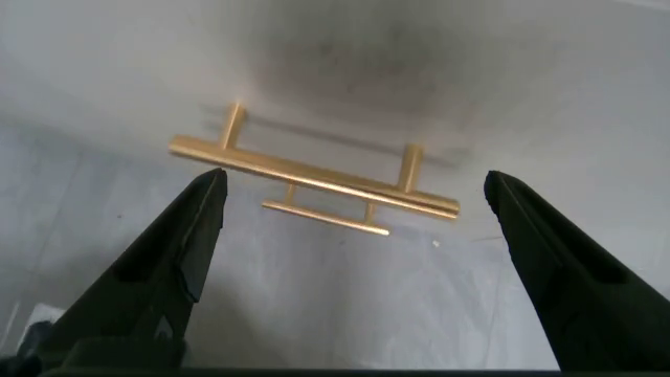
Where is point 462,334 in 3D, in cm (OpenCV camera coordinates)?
(19.9, 23.1, 53.5)

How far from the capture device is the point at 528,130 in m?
0.14

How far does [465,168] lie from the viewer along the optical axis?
0.21m

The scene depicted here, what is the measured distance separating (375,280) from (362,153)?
37.5cm

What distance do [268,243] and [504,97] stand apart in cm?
48.5

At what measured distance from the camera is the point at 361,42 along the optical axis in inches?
4.52

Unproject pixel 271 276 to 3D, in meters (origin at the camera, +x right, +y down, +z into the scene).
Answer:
(-0.101, 0.145, 0.552)

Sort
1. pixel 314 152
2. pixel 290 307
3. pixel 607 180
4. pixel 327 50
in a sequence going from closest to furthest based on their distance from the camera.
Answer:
pixel 327 50
pixel 607 180
pixel 314 152
pixel 290 307

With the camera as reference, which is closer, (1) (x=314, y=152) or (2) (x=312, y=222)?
(1) (x=314, y=152)

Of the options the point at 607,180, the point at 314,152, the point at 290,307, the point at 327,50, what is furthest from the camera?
the point at 290,307

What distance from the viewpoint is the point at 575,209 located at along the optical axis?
0.21m

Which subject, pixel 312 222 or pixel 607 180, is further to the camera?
pixel 312 222

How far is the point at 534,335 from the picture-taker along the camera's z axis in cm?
53.7

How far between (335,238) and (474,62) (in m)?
0.47

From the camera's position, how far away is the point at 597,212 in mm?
211

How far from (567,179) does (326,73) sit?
13.4 centimetres

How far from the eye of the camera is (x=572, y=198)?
0.643 ft

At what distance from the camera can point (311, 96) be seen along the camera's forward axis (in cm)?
16.2

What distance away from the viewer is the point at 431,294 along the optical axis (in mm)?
548

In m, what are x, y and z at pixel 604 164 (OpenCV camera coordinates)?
(0.122, -0.010, 0.155)

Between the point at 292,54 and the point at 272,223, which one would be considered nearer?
the point at 292,54

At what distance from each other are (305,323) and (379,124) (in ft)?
1.46

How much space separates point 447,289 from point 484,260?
7.8cm
